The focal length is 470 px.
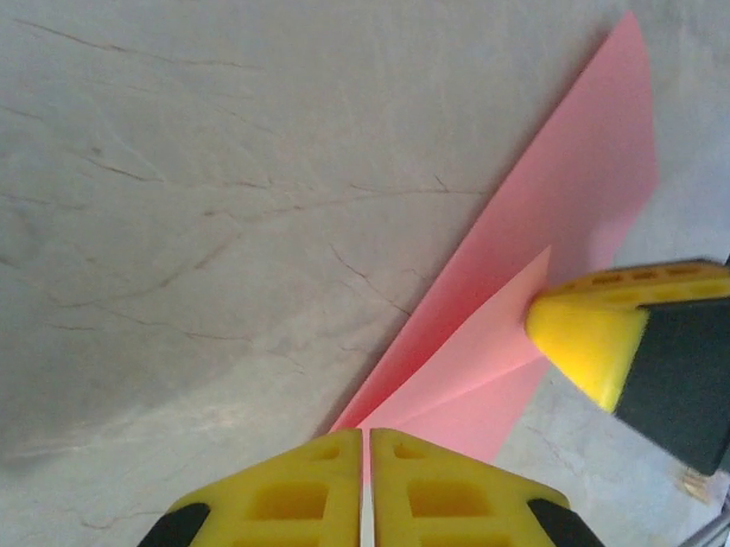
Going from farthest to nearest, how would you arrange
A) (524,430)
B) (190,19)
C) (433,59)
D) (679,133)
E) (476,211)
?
(679,133)
(524,430)
(476,211)
(433,59)
(190,19)

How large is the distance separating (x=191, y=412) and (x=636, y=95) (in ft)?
0.726

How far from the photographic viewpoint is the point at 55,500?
0.326 feet

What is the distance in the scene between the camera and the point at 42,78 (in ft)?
0.269

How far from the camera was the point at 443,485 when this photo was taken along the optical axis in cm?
7.0

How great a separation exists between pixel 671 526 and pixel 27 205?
0.536 meters

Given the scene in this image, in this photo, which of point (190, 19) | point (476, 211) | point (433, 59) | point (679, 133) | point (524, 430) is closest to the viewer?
point (190, 19)

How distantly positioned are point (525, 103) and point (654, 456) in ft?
1.013

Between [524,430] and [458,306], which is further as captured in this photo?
[524,430]

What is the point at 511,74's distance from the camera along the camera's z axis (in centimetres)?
15.5

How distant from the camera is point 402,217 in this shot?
14.1 cm

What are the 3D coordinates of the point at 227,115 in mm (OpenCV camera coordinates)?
(-30, -35, 103)

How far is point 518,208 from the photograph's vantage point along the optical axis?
17.4 cm

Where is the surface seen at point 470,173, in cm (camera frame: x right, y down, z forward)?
(3.5, -3.3, 15.4)

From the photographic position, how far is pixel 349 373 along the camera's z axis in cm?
14.2

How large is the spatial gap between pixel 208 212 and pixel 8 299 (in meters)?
0.041

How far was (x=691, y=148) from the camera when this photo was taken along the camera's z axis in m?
0.257

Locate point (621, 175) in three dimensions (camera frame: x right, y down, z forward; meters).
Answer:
(0.120, -0.046, 0.216)

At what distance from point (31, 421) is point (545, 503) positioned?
0.319 ft

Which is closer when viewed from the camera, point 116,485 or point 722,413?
point 116,485

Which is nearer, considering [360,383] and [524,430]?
[360,383]

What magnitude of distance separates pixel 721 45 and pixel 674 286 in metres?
0.184

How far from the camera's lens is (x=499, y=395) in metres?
0.196
